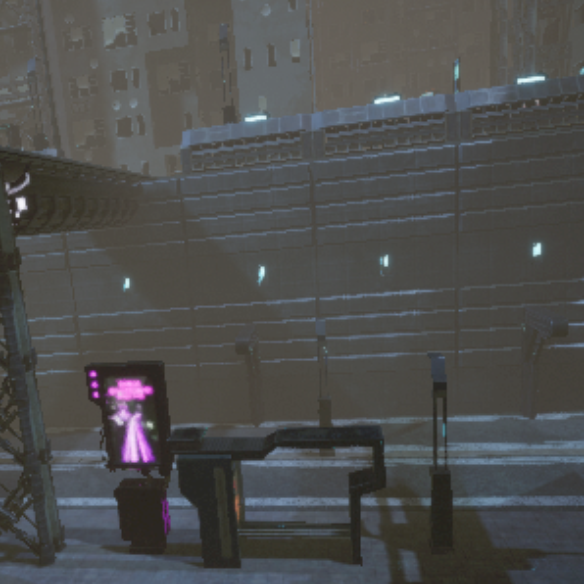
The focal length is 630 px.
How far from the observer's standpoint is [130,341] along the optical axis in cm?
3035

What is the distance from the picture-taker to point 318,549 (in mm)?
18414

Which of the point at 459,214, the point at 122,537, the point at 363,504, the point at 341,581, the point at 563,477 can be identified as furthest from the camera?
the point at 459,214

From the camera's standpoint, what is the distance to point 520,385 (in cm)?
3013

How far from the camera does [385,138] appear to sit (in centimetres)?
2931

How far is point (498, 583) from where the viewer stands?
1670 centimetres

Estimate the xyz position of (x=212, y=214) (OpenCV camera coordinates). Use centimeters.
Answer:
(-386, -346, 2955)

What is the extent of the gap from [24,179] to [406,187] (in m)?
16.9

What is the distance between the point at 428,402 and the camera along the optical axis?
30388 millimetres

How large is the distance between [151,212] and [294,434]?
15688 mm

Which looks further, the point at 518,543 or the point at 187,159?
the point at 187,159

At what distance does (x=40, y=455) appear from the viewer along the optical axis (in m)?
17.9

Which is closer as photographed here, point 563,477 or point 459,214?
point 563,477

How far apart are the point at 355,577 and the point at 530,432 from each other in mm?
13601

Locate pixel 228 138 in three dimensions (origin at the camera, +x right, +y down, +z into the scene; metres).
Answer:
(-3.13, -6.84, 29.64)

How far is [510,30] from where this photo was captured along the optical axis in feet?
161

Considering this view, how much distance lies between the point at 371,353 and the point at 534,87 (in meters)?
12.7

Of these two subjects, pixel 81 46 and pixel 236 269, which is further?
pixel 81 46

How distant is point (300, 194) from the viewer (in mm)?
29266

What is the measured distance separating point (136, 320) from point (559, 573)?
20.5 meters

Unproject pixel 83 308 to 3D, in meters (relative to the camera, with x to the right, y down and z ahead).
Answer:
(-10.59, 0.87, 30.46)

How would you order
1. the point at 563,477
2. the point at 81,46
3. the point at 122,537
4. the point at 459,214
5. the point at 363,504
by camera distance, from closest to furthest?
the point at 122,537
the point at 363,504
the point at 563,477
the point at 459,214
the point at 81,46

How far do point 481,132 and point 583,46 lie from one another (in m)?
16.5
